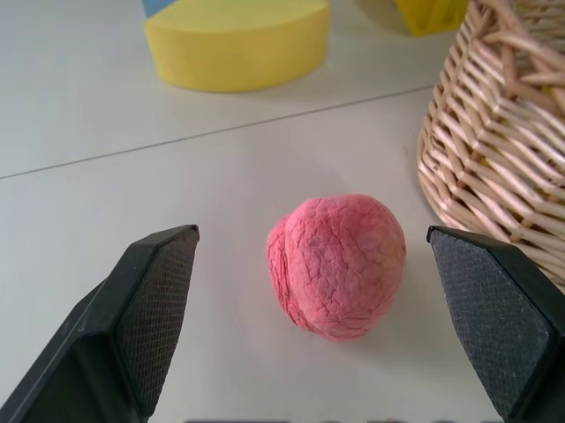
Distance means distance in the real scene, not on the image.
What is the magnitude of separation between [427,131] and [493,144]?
57 millimetres

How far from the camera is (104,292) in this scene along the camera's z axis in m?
0.065

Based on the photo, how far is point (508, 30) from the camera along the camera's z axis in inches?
5.14

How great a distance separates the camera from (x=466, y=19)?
0.164 metres

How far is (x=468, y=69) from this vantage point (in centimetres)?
15.9

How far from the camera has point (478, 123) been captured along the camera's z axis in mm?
157

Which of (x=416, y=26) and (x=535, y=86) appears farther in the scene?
(x=416, y=26)

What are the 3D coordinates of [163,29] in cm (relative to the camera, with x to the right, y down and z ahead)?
(-9.1, -14.0, 26.2)

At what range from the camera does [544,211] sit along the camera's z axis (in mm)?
152

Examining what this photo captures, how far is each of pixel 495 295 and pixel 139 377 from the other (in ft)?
0.239

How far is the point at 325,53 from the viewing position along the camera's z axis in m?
0.301

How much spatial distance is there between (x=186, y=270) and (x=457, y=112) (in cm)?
15.3

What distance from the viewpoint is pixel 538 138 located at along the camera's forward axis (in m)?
0.135

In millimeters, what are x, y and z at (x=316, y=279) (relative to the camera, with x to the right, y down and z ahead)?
(13, 25, 131)

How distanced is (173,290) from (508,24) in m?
0.153

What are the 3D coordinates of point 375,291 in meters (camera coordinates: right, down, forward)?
(0.035, 0.030, 0.130)

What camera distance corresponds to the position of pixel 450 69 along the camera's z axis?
18.1 cm

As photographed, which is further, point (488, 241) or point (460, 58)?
point (460, 58)

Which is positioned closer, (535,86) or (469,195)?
(535,86)

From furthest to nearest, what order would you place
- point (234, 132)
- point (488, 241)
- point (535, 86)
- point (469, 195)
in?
point (234, 132)
point (469, 195)
point (535, 86)
point (488, 241)

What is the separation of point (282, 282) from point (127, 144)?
0.548 ft

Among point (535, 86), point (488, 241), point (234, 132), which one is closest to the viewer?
point (488, 241)

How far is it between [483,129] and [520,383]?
0.123 meters
